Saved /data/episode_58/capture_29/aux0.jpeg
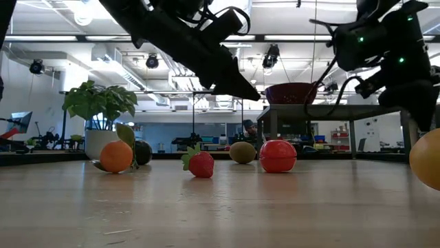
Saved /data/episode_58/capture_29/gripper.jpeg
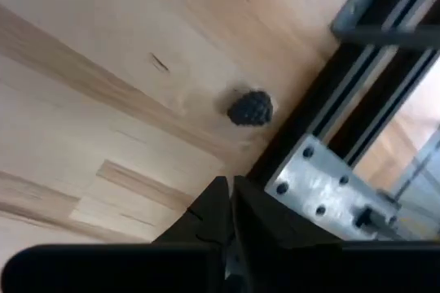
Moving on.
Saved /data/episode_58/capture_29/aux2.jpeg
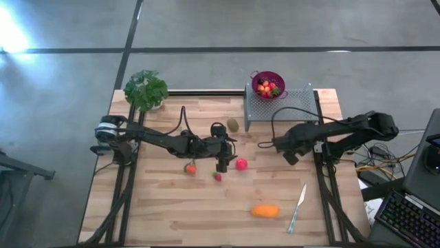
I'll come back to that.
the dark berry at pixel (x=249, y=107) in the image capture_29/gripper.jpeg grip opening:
1 inch
